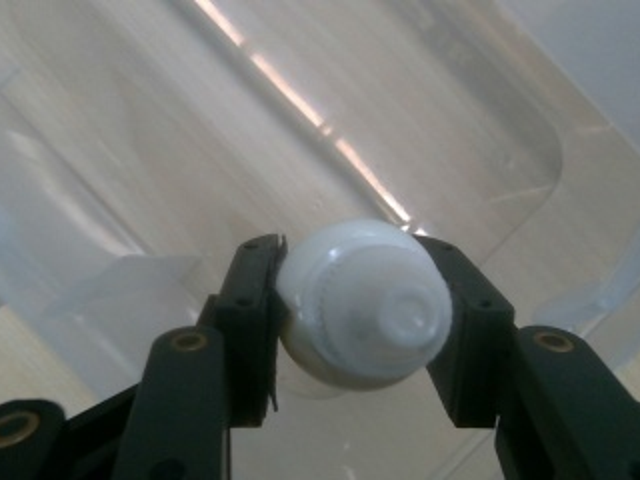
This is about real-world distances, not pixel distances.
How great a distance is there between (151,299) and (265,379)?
14.1 cm

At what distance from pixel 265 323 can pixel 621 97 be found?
0.727ft

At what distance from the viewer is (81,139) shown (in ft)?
0.64

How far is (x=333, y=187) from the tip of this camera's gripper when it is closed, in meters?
0.10

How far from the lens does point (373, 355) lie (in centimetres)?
7.3

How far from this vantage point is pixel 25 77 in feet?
0.64

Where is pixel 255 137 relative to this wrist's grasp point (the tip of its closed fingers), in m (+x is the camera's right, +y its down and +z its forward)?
(-0.035, -0.054, 0.088)

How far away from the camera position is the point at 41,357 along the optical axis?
195 millimetres

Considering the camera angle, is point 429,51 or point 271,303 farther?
point 429,51

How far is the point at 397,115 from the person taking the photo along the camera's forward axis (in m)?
0.20

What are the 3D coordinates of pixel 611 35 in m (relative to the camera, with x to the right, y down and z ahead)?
(0.138, -0.098, 0.211)

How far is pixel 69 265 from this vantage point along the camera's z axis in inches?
7.70

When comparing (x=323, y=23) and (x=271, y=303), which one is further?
(x=323, y=23)

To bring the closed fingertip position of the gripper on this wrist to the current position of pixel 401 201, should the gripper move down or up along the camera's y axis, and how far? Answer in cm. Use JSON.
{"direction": "up", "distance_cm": 2.5}

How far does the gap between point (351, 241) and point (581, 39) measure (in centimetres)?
20.0

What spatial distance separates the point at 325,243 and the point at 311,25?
0.515 feet

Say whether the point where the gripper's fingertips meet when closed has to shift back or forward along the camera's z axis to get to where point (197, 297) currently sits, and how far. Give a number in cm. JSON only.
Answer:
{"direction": "forward", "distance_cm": 8.6}

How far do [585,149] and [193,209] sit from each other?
0.19 m

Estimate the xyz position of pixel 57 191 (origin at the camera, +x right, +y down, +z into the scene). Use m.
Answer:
(-0.122, -0.023, 0.195)

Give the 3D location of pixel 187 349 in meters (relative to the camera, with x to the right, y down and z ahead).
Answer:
(-0.021, 0.017, 0.067)

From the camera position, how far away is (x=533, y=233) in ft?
0.69

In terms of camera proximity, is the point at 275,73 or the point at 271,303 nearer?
the point at 271,303

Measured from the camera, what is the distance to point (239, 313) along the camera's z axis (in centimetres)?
7.3

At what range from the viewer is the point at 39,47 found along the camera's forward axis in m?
0.20
